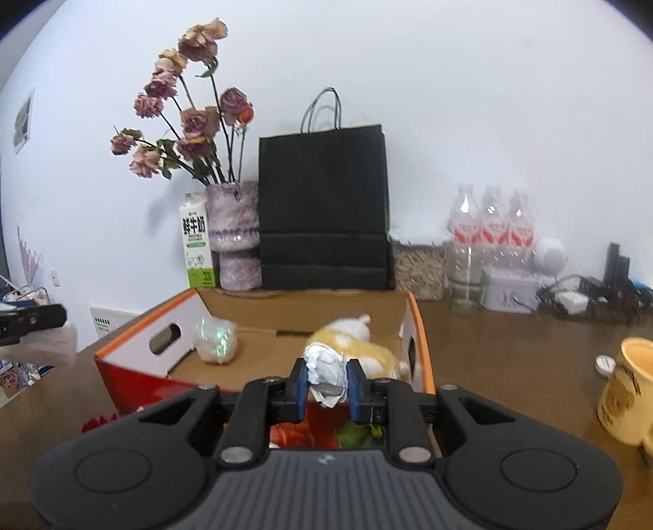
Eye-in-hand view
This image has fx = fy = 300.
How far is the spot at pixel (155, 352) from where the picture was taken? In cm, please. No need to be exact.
Approximately 35 centimetres
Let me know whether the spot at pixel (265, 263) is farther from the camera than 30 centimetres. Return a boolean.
True
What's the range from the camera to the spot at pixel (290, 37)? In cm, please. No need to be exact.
Approximately 52 centimetres
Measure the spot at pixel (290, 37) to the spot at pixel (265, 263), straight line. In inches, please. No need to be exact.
Approximately 22 inches
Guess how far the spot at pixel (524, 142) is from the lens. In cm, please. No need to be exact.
Approximately 48 centimetres
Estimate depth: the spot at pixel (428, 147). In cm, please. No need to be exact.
Approximately 55 centimetres
